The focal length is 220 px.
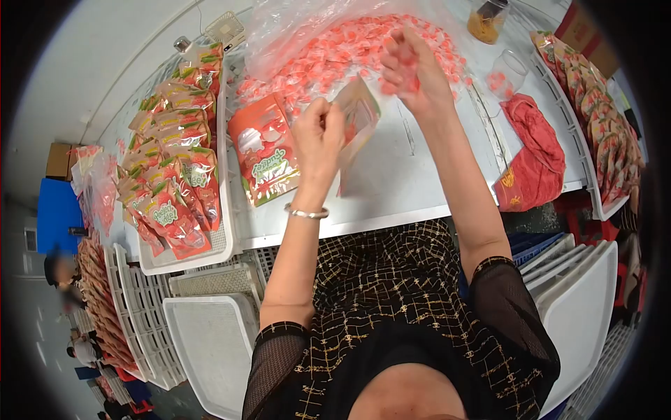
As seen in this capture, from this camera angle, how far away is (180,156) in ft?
1.36

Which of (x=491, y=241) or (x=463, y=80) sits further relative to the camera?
(x=463, y=80)

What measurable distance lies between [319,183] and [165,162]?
428mm

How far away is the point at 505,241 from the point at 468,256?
0.07 metres

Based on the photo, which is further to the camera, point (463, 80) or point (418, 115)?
point (463, 80)

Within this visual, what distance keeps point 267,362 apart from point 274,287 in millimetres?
119

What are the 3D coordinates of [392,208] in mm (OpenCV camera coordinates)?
(137, -16, 436)

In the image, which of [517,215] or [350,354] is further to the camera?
[517,215]

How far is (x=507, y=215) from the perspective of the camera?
0.89 m

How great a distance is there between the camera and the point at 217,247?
49.6cm

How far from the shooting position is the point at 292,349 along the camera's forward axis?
0.722 feet

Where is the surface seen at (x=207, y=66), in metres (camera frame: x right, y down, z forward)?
(-0.349, -0.437, 0.435)

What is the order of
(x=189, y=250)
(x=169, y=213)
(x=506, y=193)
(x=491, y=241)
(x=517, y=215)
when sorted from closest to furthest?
1. (x=491, y=241)
2. (x=506, y=193)
3. (x=169, y=213)
4. (x=189, y=250)
5. (x=517, y=215)

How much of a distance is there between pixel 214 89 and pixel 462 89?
69.0 centimetres

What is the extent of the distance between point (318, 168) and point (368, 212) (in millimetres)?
237

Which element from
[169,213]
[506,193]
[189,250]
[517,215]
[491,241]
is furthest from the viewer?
[517,215]

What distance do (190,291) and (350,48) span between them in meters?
1.12

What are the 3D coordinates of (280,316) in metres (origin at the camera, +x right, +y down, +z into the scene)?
(-0.065, 0.141, 0.273)

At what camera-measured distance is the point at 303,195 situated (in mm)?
252

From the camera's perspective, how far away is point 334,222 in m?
0.46

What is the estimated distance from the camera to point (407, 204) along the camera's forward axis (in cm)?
43.3

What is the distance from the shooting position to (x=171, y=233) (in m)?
0.46

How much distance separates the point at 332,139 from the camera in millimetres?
228
